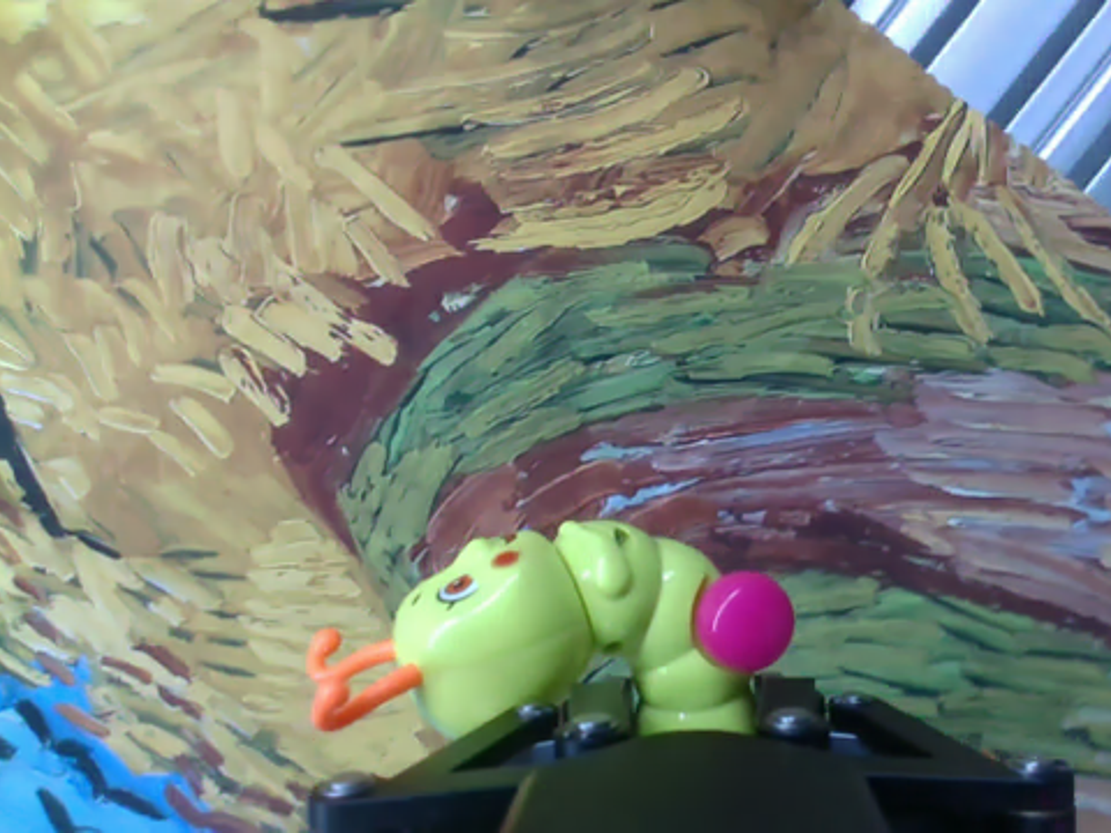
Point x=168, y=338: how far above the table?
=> approx. 0 centimeters
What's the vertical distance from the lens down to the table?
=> approx. 40 centimeters
